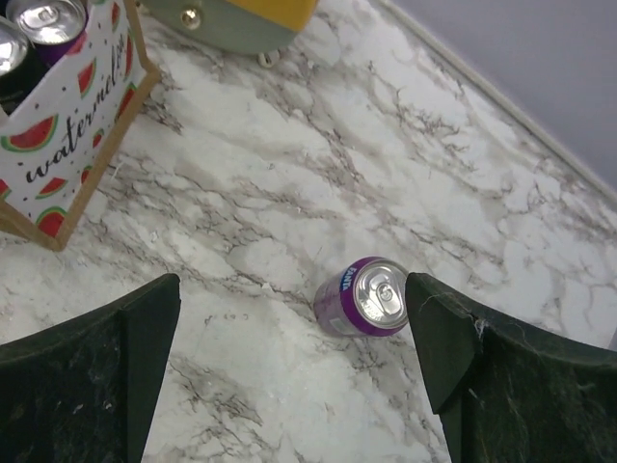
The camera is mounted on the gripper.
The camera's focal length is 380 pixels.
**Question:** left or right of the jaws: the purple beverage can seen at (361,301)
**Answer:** Right

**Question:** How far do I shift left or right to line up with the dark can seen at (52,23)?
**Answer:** Left 0.189 metres

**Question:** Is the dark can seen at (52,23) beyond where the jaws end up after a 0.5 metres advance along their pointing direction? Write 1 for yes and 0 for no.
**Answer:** 0

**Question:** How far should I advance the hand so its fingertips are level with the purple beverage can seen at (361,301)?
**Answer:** Approximately 0.064 metres

